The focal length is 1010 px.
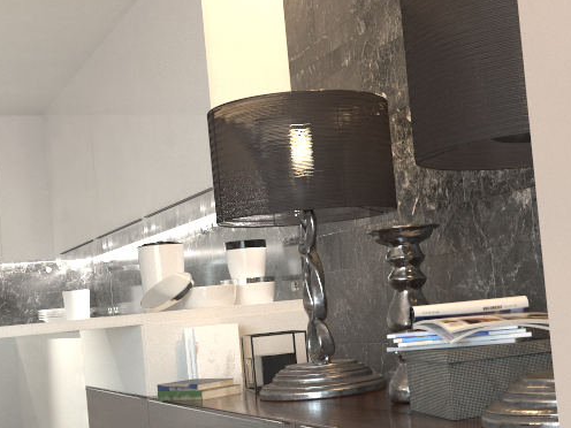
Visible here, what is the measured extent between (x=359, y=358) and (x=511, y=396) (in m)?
1.73

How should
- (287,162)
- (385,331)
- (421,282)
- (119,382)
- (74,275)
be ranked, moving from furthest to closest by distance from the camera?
(74,275) → (119,382) → (385,331) → (287,162) → (421,282)

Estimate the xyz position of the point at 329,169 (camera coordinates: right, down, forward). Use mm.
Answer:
(136, -132, 3058)

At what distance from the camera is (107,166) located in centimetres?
576

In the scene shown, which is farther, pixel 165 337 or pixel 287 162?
pixel 165 337

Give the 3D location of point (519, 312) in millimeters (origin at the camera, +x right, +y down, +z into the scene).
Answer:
(615, 258, 2609)

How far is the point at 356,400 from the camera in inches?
115

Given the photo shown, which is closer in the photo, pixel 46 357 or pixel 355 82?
pixel 355 82

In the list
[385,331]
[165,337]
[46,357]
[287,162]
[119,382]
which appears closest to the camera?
[287,162]

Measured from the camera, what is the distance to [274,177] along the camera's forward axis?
3.06m

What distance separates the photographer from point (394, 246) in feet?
9.11

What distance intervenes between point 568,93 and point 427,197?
216 cm

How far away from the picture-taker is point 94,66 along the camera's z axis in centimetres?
590

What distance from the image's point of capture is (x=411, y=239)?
275 centimetres

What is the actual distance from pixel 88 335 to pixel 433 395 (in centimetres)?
272

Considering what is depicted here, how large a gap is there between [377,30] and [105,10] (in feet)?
6.69

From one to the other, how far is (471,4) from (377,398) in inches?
53.8

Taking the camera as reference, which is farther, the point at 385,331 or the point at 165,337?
the point at 165,337

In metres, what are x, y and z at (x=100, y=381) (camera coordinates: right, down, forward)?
(-0.82, 0.75, 4.59)

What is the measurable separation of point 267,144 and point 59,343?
280 cm

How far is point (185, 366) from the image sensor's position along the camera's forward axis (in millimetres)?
3926

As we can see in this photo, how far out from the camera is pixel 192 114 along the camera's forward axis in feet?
14.1

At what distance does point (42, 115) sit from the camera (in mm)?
7525
